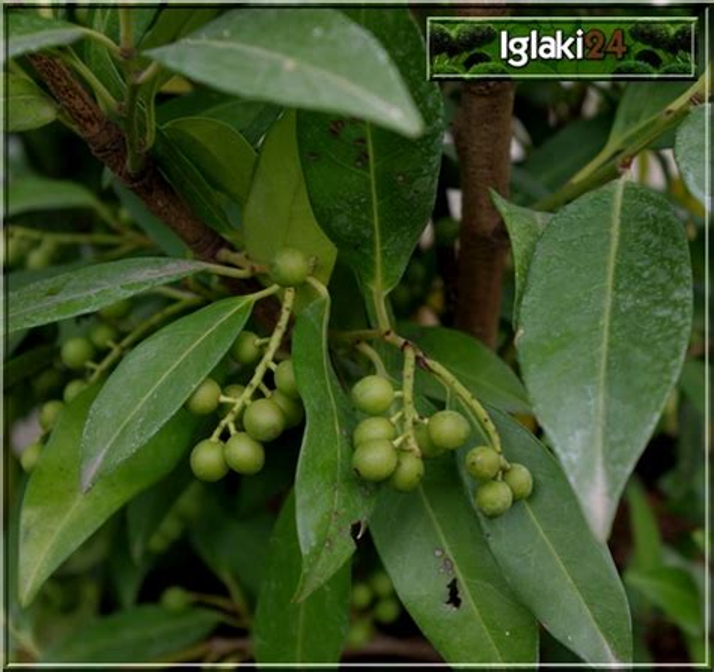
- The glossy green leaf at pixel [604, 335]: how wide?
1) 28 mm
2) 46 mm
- 1
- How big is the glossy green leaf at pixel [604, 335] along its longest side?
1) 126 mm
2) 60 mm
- 2
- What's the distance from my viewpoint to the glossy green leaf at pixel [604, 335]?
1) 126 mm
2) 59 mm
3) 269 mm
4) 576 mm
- 3
